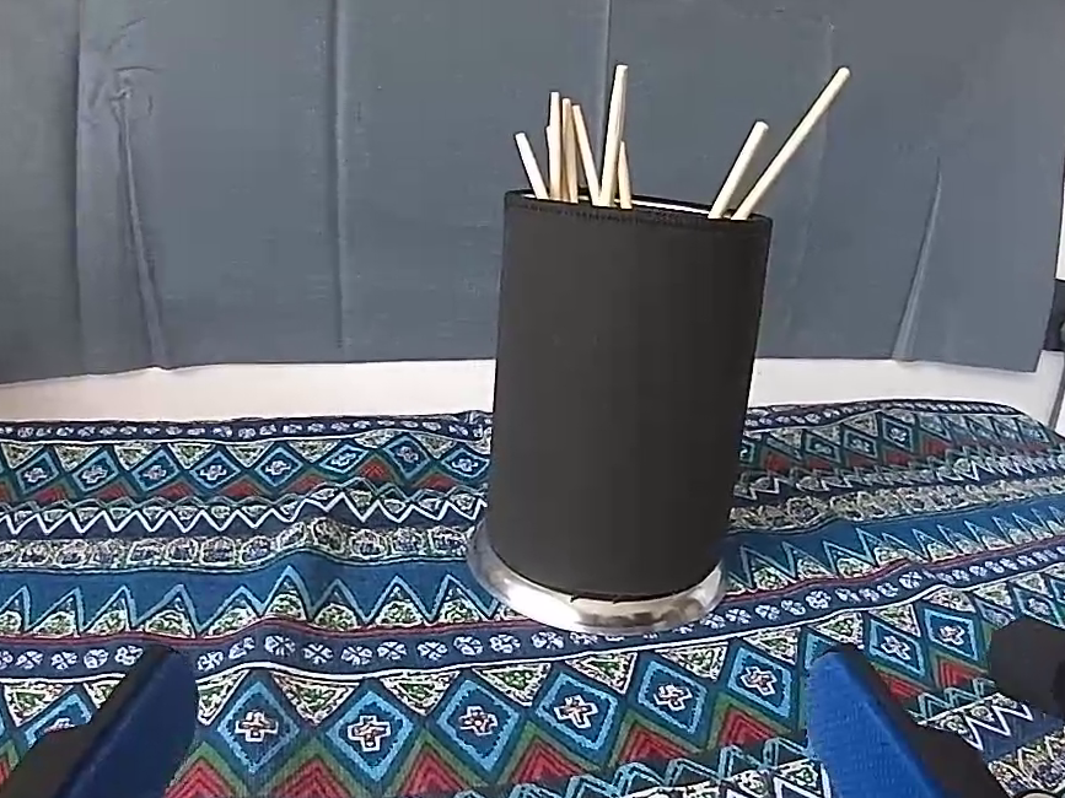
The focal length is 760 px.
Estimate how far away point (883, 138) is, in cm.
59.8
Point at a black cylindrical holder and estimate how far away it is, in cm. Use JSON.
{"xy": [623, 402], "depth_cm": 26.9}
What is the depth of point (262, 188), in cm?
51.6
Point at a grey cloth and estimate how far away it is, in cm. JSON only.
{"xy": [477, 69], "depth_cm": 51.2}
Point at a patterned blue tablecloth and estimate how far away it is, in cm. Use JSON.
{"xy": [317, 621], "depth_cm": 28.6}
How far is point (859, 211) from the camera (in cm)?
62.3
